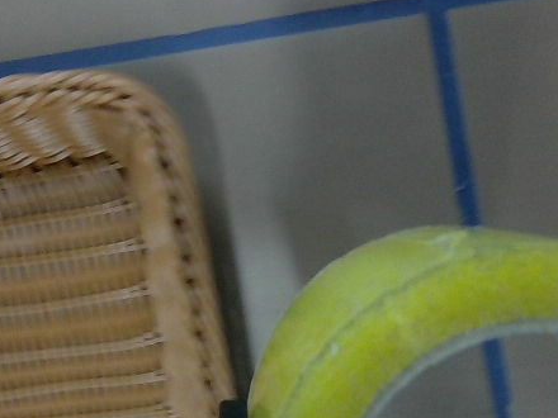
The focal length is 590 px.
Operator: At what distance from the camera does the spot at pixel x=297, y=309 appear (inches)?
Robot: Roughly 5.7 inches.
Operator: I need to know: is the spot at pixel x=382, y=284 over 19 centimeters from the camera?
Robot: Nope.
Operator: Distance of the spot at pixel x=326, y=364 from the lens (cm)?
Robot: Looks like 11.3 centimeters.
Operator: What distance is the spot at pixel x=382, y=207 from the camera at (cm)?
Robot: Looks like 30.0 centimeters.
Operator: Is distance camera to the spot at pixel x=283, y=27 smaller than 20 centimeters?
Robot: Nope.
